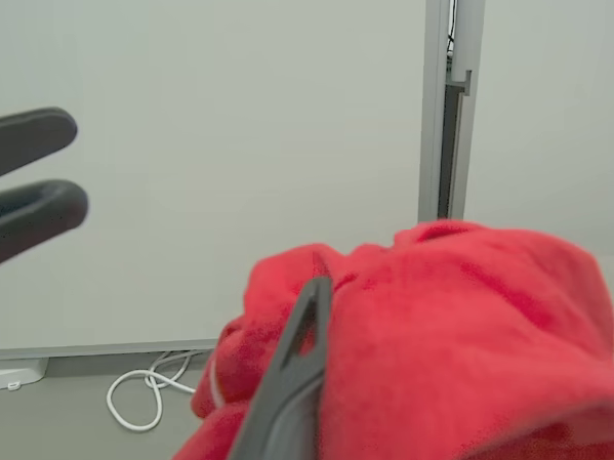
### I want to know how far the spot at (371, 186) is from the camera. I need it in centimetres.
About 75cm.

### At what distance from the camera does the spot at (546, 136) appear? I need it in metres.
About 0.71m.

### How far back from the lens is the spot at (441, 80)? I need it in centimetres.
About 69cm.

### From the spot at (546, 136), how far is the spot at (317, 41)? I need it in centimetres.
About 35cm.

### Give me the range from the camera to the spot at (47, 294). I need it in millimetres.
About 838mm.

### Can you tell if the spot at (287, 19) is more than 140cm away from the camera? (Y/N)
N.

